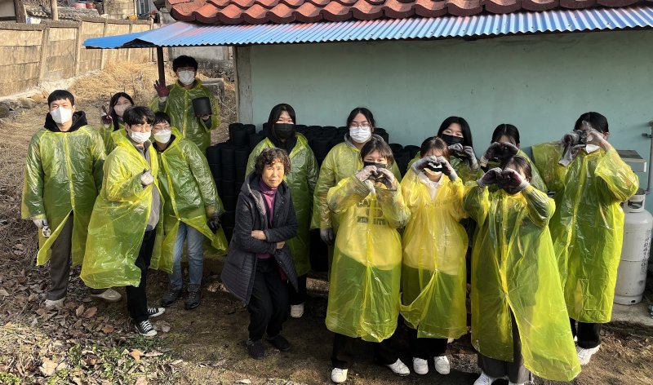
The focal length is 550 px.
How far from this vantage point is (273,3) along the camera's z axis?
5.73m

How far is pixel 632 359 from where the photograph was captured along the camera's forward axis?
418 cm

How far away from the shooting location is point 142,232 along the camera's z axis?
4324 mm

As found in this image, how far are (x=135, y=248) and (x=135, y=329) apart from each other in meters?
0.75

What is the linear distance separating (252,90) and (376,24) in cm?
176

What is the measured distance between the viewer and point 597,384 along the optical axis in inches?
154

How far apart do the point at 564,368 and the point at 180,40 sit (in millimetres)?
4280

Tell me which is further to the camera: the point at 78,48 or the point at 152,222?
the point at 78,48

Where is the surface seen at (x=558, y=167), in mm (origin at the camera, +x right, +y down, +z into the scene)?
(1734, -186, 4109)

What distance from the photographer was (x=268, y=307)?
410cm

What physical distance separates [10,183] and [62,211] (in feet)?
11.6

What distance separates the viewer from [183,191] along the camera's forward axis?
4.75 meters

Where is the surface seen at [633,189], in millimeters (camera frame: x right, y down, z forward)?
(2038, -19, 3648)

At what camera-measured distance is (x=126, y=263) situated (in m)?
4.32

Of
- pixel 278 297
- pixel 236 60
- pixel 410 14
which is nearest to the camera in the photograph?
pixel 278 297

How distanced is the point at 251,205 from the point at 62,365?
185 cm

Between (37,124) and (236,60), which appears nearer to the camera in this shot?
(236,60)

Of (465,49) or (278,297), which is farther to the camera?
(465,49)

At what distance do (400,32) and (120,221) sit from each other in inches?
109

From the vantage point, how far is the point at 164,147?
4691 millimetres

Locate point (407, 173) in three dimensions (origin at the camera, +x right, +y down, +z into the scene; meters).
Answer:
(0.57, -0.13, 3.84)

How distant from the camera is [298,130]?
556cm

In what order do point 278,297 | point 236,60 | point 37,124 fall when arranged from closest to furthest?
point 278,297
point 236,60
point 37,124
